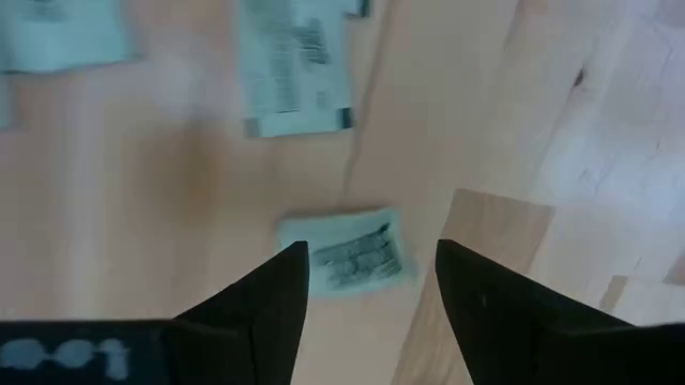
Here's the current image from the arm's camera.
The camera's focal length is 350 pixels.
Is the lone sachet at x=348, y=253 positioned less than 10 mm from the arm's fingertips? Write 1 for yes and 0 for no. 0
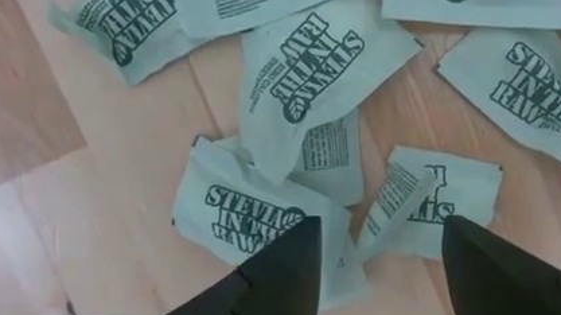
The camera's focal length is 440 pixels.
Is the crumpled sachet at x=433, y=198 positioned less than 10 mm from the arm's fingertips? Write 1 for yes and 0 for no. 0
